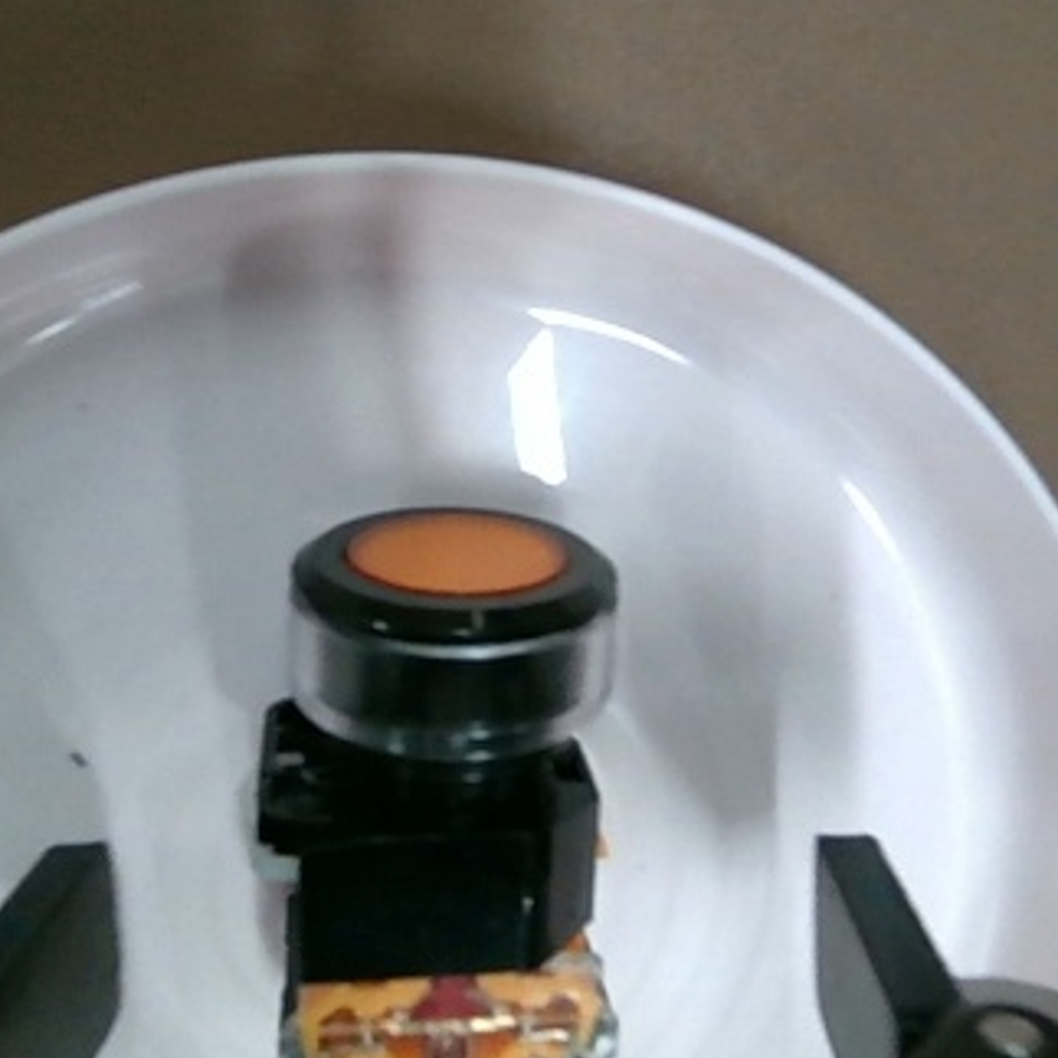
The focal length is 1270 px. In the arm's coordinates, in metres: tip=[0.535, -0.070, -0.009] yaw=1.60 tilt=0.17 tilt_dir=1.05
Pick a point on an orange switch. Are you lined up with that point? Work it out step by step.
Orange switch: at (447, 846)
Where the gripper would land: (464, 869)
Gap right in the picture ≈ -0.004 m
Gap up in the picture ≈ 0.021 m
Picture right, in the arm's axes = (cos(yaw), sin(yaw)) = (cos(1.60), sin(1.60)) = (-0.029, 1.000)
Picture up, in the arm's axes = (-sin(yaw), cos(yaw)) = (-1.000, -0.029)
Move = gap right * picture right + gap up * picture up = -0.004 * (-0.029, 1.000) + 0.021 * (-1.000, -0.029) = (-0.021, -0.005) m
Goal = tip + move = (0.535, -0.070) + (-0.021, -0.005) = (0.514, -0.075) m
Distance to move = sqrt((-0.021)^2 + (-0.005)^2) = 0.022 m
Lined up (within 0.02 m)? 0.022 >= 0.02, so no
